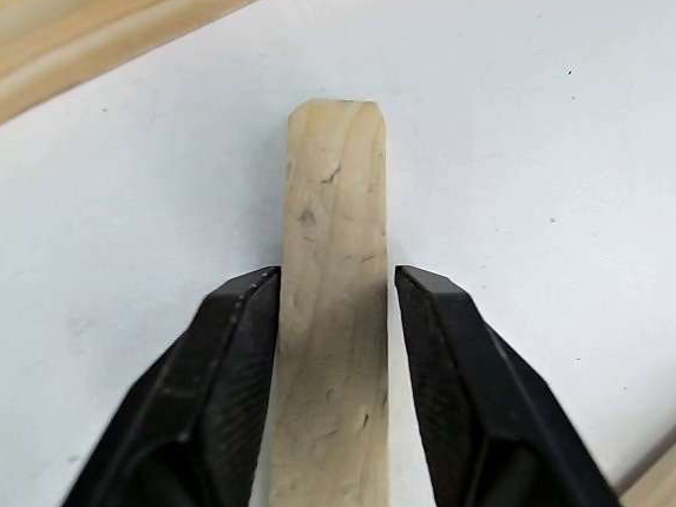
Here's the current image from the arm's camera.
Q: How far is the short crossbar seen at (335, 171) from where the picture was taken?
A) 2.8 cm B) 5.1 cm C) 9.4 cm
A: C
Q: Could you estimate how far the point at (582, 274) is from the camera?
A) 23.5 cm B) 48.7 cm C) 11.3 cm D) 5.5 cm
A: C
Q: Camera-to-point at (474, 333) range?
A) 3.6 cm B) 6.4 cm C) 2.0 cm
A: B
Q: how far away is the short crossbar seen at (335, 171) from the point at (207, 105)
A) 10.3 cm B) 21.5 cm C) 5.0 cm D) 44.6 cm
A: C
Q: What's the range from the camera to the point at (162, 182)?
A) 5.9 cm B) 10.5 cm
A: B
